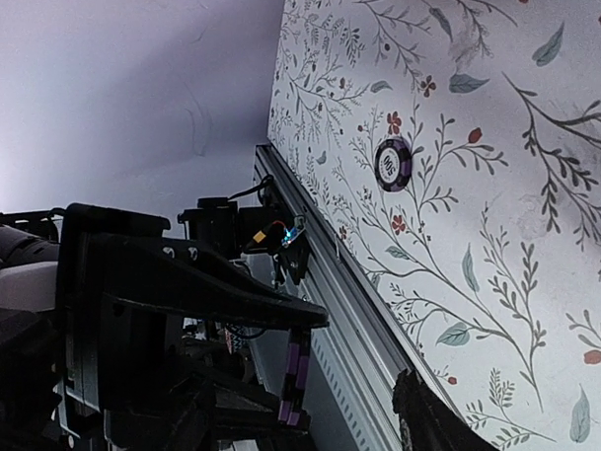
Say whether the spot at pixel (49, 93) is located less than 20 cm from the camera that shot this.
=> No.
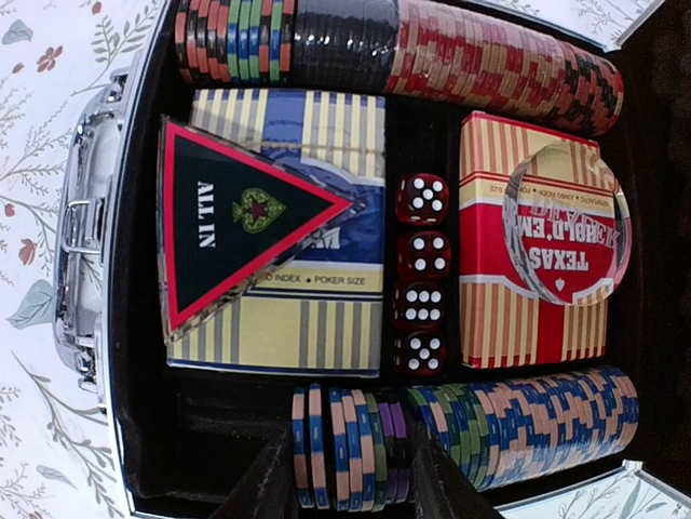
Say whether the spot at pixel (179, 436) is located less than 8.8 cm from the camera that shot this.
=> No.
